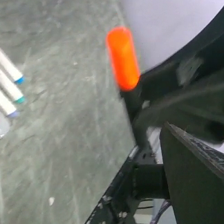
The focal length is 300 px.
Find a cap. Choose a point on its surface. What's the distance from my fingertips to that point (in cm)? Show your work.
Where the fingertips would meet: at (77, 128), depth ≈ 14.9 cm
Cap: at (122, 58), depth ≈ 18.5 cm
Ahead = object depth − fingertip depth = 18.5 − 14.9 = 3.6 cm
Right of the fingertips ≈ 2.6 cm
Down from the fingertips ≈ -3.9 cm
Total distance = √(ahead² + right² + down²) = √(3.6² + 2.6² + (-3.9)²) = 5.9 cm
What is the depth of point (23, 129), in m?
0.380
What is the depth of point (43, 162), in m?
0.398
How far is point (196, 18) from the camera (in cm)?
67.7
